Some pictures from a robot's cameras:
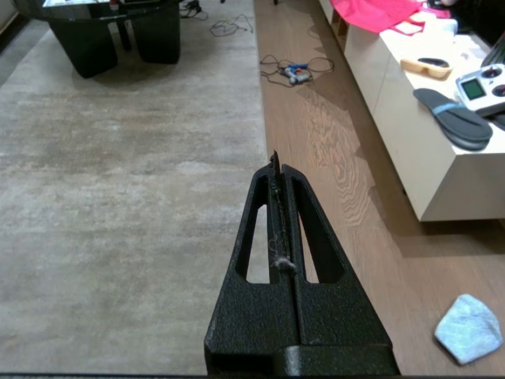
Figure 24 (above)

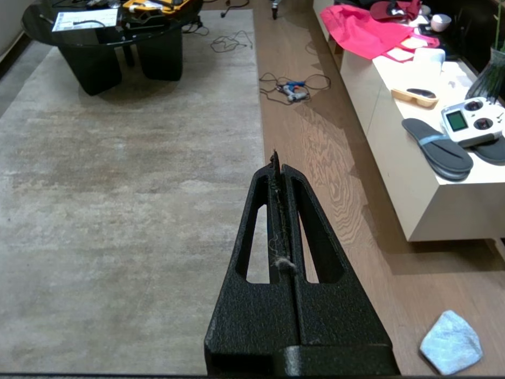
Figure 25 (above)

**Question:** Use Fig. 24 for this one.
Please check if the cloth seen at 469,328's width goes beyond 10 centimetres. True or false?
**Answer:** True.

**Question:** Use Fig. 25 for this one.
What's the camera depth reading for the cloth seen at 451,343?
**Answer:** 102.7 centimetres.

